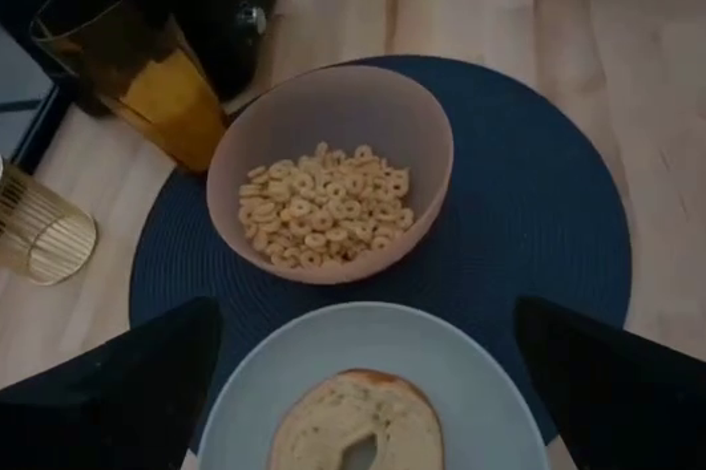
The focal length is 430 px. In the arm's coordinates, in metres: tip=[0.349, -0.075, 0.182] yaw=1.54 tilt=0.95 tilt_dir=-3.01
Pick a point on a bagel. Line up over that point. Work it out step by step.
Bagel: pixel (355, 425)
Spot straight below the gripper: (418, 427)
Error right in the image ~ -0.034 m
Error up in the image ~ 0.003 m
Image right, in the arm's axes = (cos(yaw), sin(yaw)) = (cos(1.54), sin(1.54)) = (0.031, 1.000)
Image up, in the arm's axes = (-sin(yaw), cos(yaw)) = (-1.000, 0.031)
Move = error right * image right + error up * image up = -0.034 * (0.031, 1.000) + 0.003 * (-1.000, 0.031) = (-0.004, -0.034) m
New position = tip + move = (0.349, -0.075) + (-0.004, -0.034) = (0.345, -0.109) m
Distance to move = sqrt((-0.004)**2 + (-0.034)**2) = 0.034 m
Lined up already (within 0.02 m)? 0.034 >= 0.02, so no
